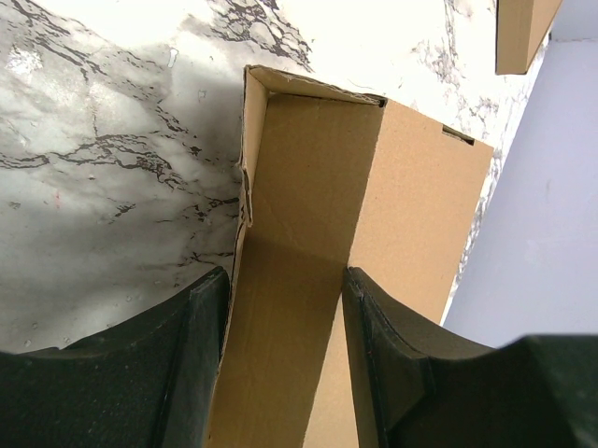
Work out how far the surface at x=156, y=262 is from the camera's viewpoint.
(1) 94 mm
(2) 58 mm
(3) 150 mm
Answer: 3
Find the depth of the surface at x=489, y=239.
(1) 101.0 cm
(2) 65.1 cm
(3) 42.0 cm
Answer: 2
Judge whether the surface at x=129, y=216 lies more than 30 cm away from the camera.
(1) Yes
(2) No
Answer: 2
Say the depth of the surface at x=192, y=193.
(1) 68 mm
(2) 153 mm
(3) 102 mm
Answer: 2
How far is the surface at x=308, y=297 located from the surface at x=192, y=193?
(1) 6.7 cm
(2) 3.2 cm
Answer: 1
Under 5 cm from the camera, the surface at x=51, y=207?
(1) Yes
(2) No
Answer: 2
